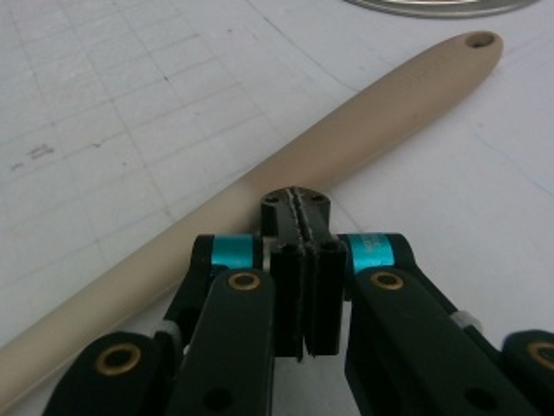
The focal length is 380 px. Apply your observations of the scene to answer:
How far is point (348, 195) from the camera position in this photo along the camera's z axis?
119 mm

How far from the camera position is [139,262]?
0.092 meters

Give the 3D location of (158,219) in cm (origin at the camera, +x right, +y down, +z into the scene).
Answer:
(-3.8, 0.4, 11.7)

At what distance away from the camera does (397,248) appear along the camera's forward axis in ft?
0.248

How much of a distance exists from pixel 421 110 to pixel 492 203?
3.7 cm

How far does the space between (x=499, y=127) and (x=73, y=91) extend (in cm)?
16.3

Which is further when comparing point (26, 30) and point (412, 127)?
point (26, 30)

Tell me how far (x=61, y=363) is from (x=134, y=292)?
23 mm

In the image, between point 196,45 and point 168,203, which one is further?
point 196,45

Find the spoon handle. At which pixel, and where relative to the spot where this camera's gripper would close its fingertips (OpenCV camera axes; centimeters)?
(380, 118), offset (2.9, -3.3, 0.1)

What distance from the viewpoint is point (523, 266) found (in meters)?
0.111

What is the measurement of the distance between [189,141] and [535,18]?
6.36 inches

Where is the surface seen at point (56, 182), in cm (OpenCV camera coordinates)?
(-7.6, -0.9, 12.4)

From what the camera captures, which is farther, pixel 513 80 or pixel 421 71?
pixel 513 80

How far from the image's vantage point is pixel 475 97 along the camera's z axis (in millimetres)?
146

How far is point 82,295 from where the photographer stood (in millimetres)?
88

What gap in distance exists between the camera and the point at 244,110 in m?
0.142

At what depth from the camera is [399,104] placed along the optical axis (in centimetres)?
11.7
